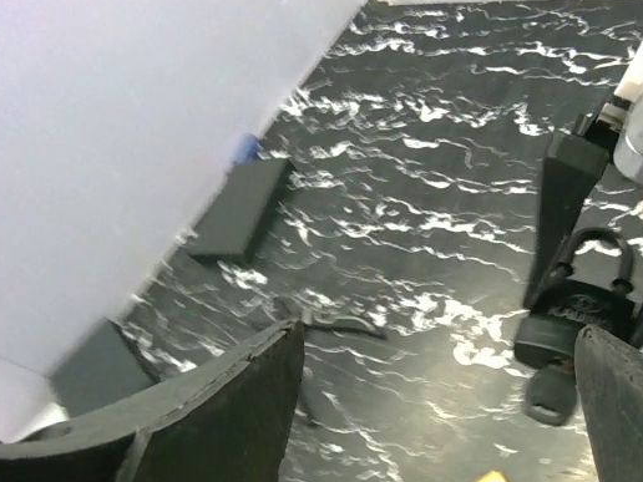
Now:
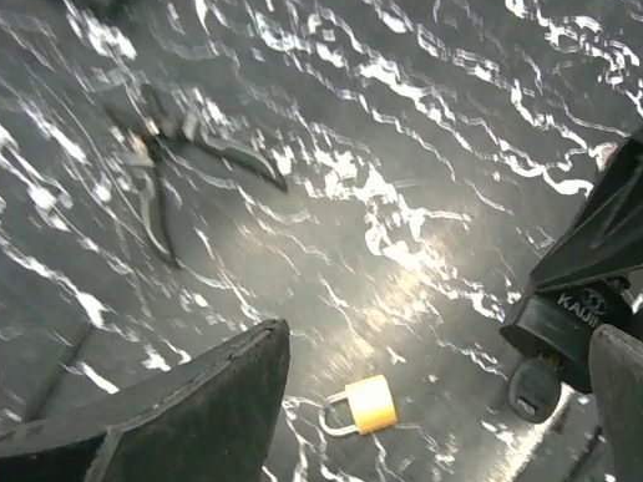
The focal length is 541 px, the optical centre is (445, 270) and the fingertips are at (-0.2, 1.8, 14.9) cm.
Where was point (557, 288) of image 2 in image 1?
[536, 298]
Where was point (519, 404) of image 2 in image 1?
[535, 410]
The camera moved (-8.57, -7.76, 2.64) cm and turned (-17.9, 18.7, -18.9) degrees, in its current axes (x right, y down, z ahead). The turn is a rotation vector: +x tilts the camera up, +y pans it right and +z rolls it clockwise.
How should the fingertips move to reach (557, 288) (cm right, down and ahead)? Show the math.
Same point in image 1: (536, 298)
Lens distortion: small
Without the rotation = (536, 298) rotated by (17.9, -18.7, 18.9) degrees = (374, 127)
Parallax in x = 374 - 557 = -183 px
Pixels from centre = 374 - 445 = -71 px
Depth = (focal length · move right - pixels from centre · move ahead) / parallax = (541 · (-8.57) - (-71) · 2.64) / (-183) = (-4636.37 - (-187.44)) / (-183) = -4448.93 / (-183) = 24.3 cm
Right of the camera = (x - centre x) · depth / focal length = (557 - 445) · 24.3 / 541 = 5.0 cm
Down from the camera = (y - centre y) · depth / focal length = (288 - 270) · 24.3 / 541 = 0.8 cm
Offset = (right, down, depth) - fingertips = (5.0, 0.8, 24.3) - (-0.2, 1.8, 14.9) = (5.2, -1.0, 9.4) cm
Between the fingers? no
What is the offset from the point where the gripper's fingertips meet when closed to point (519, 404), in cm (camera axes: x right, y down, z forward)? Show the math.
Same point in image 1: (535, 410)
Lens distortion: small
Without the rotation = (535, 410) rotated by (17.9, -18.7, 18.9) degrees = (337, 232)
Parallax in x = 337 - 519 = -182 px
Pixels from centre = 337 - 445 = -108 px
Depth = (focal length · move right - pixels from centre · move ahead) / parallax = (541 · (-8.57) - (-108) · 2.64) / (-182) = (-4636.37 - (-285.12)) / (-182) = -4351.25 / (-182) = 23.9 cm
Right of the camera = (x - centre x) · depth / focal length = (519 - 445) · 23.9 / 541 = 3.3 cm
Down from the camera = (y - centre y) · depth / focal length = (404 - 270) · 23.9 / 541 = 5.9 cm
Offset = (right, down, depth) - fingertips = (3.3, 5.9, 23.9) - (-0.2, 1.8, 14.9) = (3.5, 4.1, 9.0) cm
Between the fingers? no
